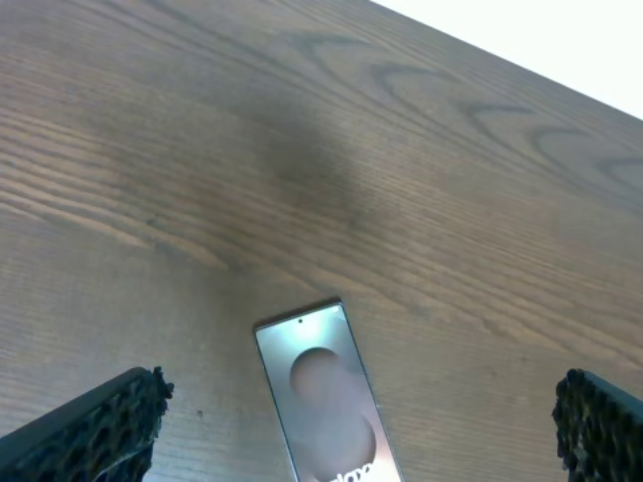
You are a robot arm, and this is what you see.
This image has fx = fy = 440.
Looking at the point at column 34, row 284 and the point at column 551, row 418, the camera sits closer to the point at column 34, row 284.
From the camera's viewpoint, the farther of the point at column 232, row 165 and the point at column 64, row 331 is the point at column 232, row 165.
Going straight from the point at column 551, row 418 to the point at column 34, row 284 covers 0.455 m.
